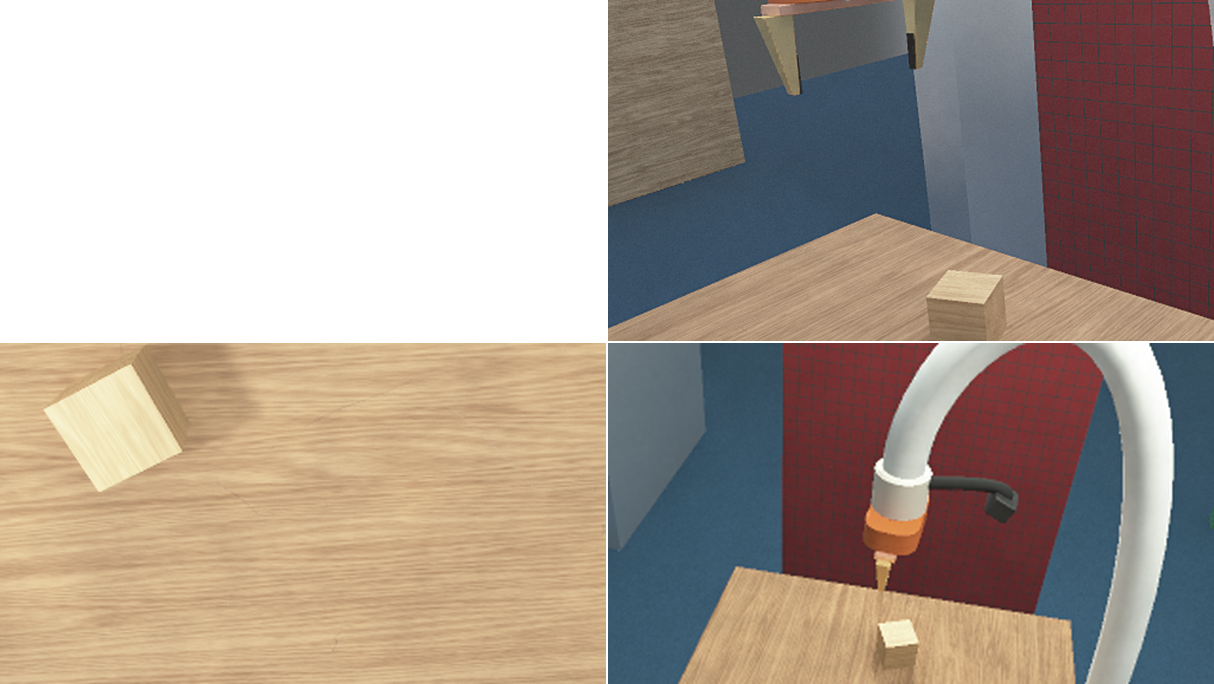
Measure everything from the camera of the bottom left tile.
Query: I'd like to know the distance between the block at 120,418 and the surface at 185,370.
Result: They're about 52 millimetres apart.
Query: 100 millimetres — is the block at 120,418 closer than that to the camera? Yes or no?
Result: no
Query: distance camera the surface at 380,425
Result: The camera is 326 millimetres from the surface at 380,425.
